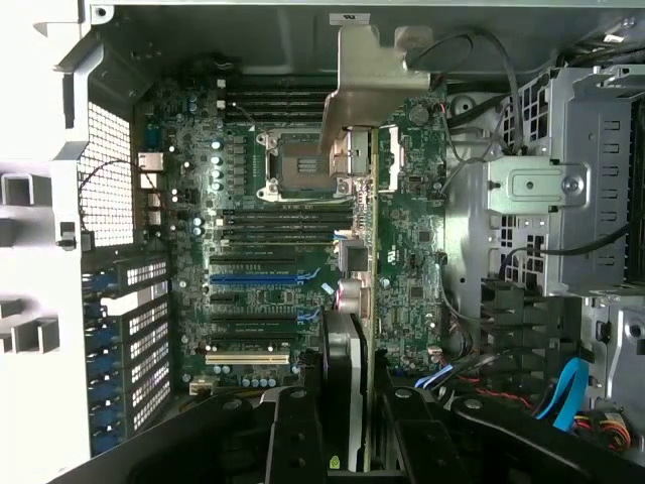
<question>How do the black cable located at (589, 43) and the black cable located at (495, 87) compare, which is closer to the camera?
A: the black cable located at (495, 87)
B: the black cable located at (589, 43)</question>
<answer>B: the black cable located at (589, 43)</answer>
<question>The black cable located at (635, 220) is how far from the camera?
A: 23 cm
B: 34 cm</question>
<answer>B: 34 cm</answer>
